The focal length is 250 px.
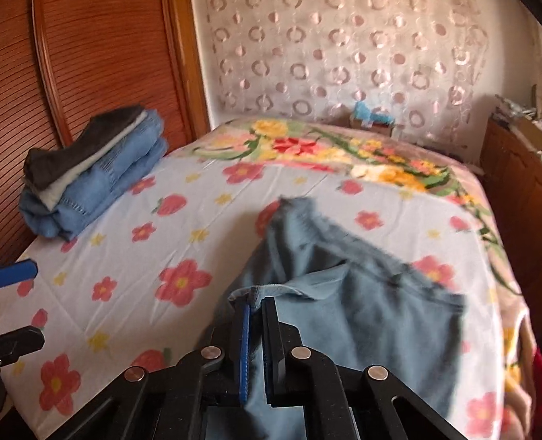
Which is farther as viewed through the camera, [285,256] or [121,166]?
[121,166]

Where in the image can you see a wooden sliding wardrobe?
[55, 68]

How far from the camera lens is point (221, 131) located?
129.9cm

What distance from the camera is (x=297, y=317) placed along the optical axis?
16.6 cm

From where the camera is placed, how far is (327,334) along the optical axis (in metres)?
0.16

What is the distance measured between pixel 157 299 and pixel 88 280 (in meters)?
0.11

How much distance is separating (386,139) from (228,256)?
1264mm

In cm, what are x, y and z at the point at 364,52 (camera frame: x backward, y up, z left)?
(-144.2, 125.3, -71.0)

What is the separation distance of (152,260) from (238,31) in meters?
2.13

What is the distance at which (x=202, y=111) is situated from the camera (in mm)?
2139

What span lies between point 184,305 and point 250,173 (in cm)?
23.1

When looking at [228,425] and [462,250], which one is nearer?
[228,425]

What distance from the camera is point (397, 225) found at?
0.27 meters

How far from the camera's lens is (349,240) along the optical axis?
0.24 m

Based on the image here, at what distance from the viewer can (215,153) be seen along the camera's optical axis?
3.478 feet

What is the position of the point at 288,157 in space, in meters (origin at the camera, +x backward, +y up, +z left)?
(-1.047, 0.270, -0.076)

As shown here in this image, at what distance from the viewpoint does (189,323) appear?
18.9 centimetres

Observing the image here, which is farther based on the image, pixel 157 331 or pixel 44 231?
pixel 44 231
